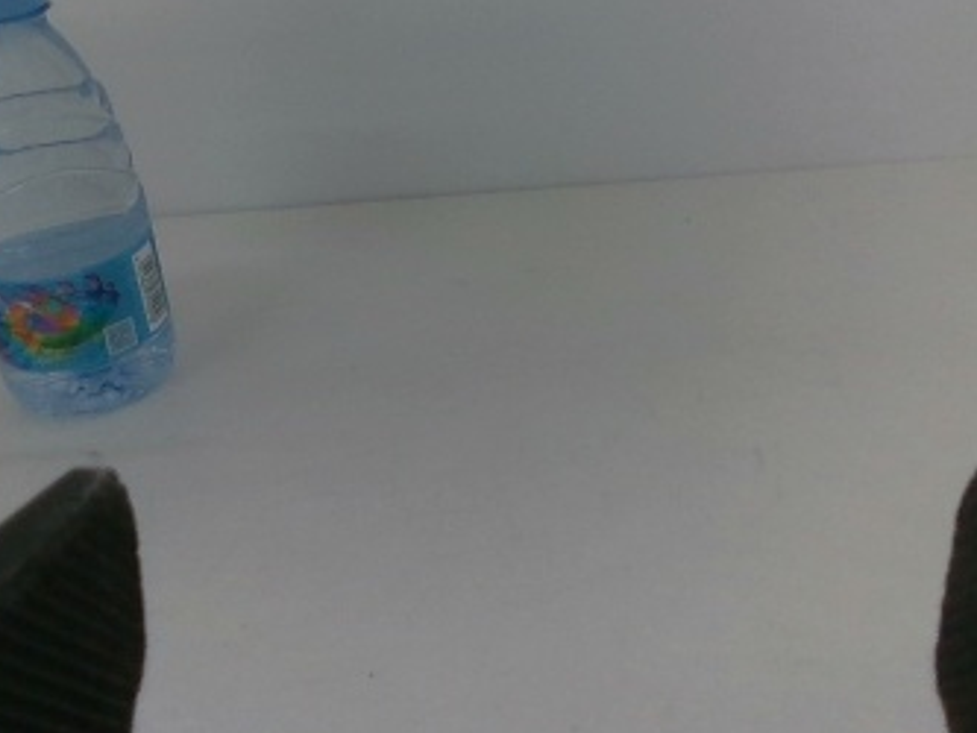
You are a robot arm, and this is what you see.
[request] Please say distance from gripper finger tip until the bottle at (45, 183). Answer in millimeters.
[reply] Around 389 mm
